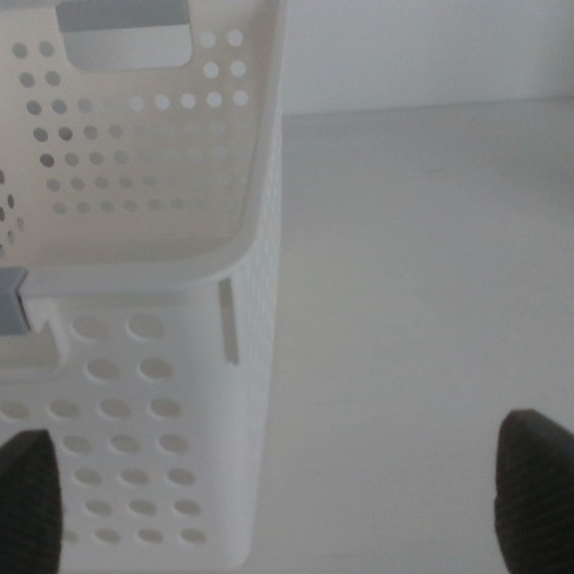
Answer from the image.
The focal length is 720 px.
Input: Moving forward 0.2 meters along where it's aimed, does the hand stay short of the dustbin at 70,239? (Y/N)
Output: Y
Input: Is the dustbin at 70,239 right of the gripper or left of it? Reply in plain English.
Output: The dustbin at 70,239 lies to the gripper's left.
